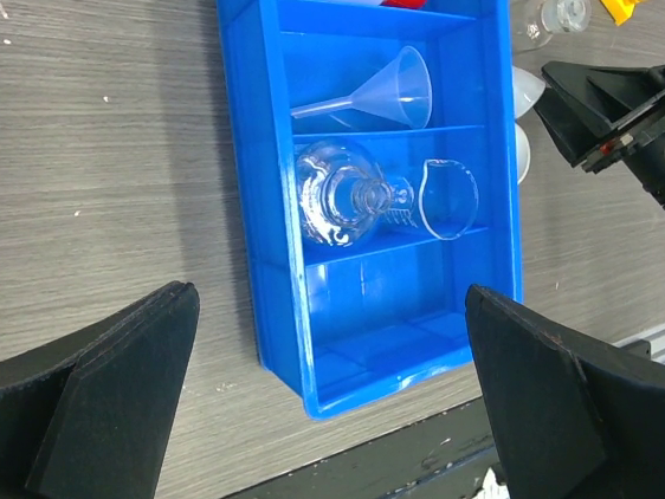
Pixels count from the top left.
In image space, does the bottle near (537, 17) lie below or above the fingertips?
Above
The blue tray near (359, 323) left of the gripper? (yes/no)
No
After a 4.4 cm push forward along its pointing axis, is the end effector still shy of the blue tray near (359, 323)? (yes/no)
Yes
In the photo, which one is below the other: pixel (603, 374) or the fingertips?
Pixel (603, 374)
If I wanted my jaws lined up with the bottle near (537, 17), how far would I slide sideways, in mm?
Right by 174 mm
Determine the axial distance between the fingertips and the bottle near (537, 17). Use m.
About 0.309 m
